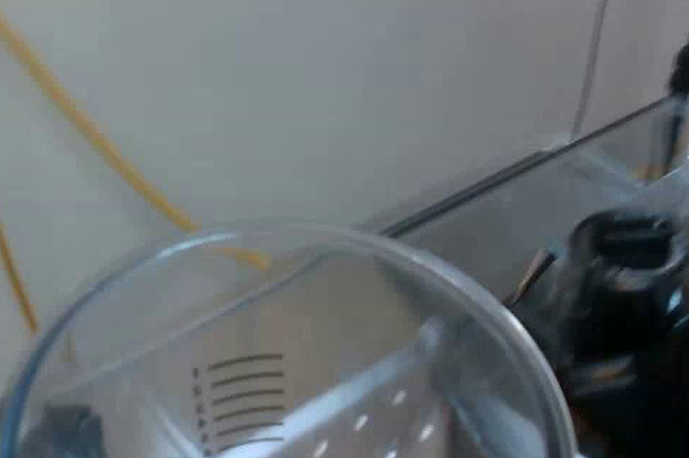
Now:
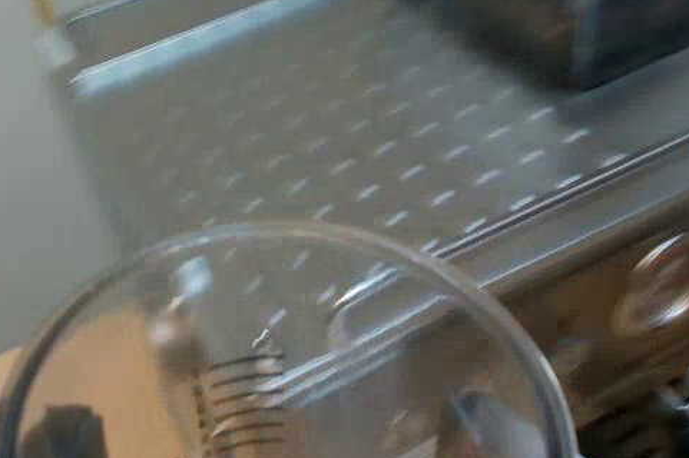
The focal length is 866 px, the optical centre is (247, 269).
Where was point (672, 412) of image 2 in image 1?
out of view
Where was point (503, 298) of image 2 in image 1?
out of view
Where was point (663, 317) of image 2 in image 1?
out of view
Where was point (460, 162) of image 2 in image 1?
out of view
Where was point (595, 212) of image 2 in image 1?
out of view
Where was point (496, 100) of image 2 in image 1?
out of view
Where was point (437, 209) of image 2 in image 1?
out of view
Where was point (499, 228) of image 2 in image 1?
out of view
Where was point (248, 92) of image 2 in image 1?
out of view
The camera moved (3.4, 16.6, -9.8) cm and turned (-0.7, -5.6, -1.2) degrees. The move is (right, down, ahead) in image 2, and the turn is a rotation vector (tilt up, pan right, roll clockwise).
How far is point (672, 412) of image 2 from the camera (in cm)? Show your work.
Same point in image 1: out of view, so can't triangulate
Depth by eye ≈ 40.6 cm
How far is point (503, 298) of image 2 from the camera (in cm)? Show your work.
Same point in image 1: out of view, so can't triangulate
Depth by eye ≈ 25.2 cm
